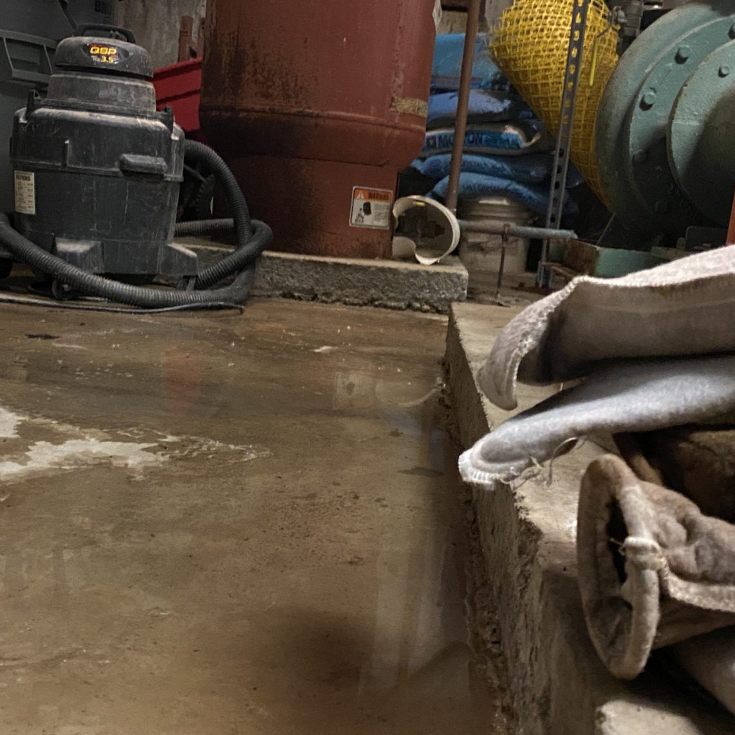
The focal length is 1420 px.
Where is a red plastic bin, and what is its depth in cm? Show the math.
Pixel: (181, 93)
Opposite edges: (175, 64), (190, 135)
Span in pixels = sqrt((190 - 175)^2 + (135 - 64)^2) = 73 px
Actual span ≈ 19.7 cm
Depth = focal length * actual span / span in pixels = 1420 * 19.7 / 73 = 383.2 cm
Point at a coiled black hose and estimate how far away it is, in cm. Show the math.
Pixel: (165, 297)
Opposite edges: (15, 255), (270, 241)
Span in pixels = sqrt((270 - 15)^2 + (255 - 241)^2) = 255 px
Actual span ≈ 53.9 cm
Depth = focal length * actual span / span in pixels = 1420 * 53.9 / 255 = 300.1 cm
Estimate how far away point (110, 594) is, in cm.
173.8
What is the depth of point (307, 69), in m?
3.118
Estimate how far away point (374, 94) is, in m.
3.156
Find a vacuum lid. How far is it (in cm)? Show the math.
Pixel: (104, 53)
Opposite edges: (58, 46), (149, 58)
Span in pixels = sqrt((149 - 58)^2 + (58 - 46)^2) = 92 px
Actual span ≈ 18.8 cm
Depth = focal length * actual span / span in pixels = 1420 * 18.8 / 92 = 290.2 cm
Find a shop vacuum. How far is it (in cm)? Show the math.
Pixel: (116, 188)
Opposite edges: (54, 58), (177, 309)
Span in pixels = sqrt((177 - 54)^2 + (309 - 58)^2) = 280 px
Actual span ≈ 57.0 cm
Depth = focal length * actual span / span in pixels = 1420 * 57.0 / 280 = 289.1 cm
